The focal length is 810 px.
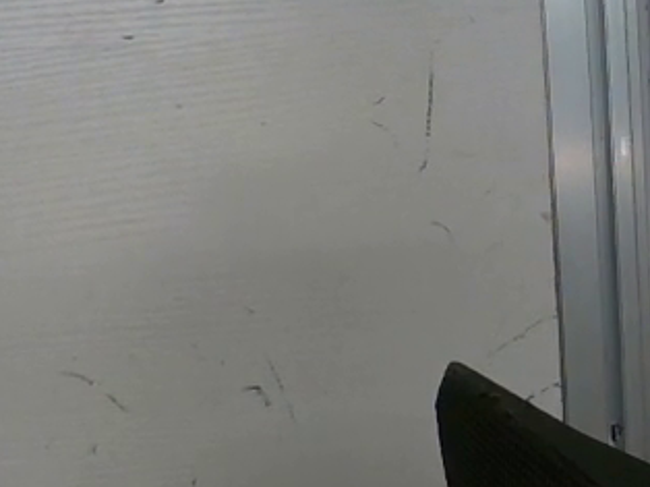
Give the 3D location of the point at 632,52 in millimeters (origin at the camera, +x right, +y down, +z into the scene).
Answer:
(149, -93, 423)

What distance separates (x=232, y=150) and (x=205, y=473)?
157 millimetres

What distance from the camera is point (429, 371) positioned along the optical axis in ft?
1.305

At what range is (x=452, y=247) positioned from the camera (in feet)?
1.297

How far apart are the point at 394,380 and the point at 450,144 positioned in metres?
0.115

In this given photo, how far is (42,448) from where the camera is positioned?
1.242ft

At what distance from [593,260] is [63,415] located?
10.58 inches

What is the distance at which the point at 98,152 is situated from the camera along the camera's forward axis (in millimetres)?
374

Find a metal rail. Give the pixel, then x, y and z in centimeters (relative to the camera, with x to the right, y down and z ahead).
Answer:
[597,92], at (13.0, -7.2, 41.4)

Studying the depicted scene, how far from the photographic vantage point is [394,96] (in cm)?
38.9

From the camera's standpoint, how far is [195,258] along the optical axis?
38.2cm

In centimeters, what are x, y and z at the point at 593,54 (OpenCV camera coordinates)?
(12.7, -9.0, 41.1)

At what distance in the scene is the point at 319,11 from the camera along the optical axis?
1.256ft

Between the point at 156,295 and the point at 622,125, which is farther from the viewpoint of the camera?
the point at 622,125

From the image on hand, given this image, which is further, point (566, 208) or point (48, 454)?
point (566, 208)

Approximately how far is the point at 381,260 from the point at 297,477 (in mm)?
114

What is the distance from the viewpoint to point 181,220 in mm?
380

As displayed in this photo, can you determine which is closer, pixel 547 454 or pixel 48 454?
pixel 547 454
